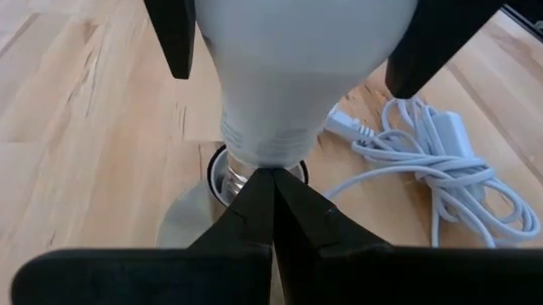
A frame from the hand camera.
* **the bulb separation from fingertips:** 6 cm
